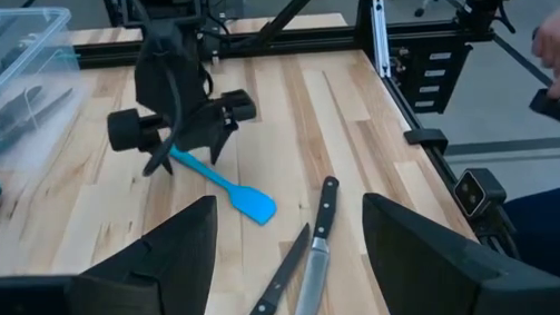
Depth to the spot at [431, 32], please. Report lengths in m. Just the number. 0.796
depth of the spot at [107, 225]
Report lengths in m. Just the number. 0.446
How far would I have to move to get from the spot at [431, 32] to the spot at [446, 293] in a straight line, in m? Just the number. 0.840
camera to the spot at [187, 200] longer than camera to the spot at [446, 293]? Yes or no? yes
